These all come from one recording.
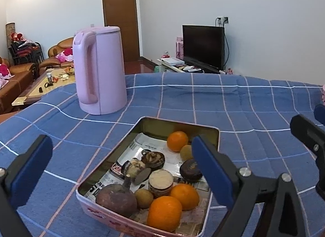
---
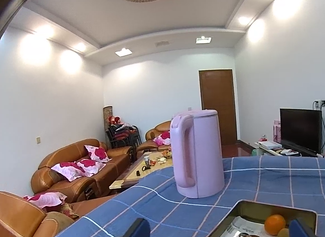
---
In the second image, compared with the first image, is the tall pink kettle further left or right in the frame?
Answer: right
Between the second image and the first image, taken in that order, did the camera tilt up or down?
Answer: down
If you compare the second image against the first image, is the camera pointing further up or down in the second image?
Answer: up
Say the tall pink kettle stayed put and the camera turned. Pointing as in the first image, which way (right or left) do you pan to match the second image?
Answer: left
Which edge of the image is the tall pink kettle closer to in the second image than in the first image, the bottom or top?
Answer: bottom
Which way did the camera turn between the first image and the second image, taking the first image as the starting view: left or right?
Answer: left
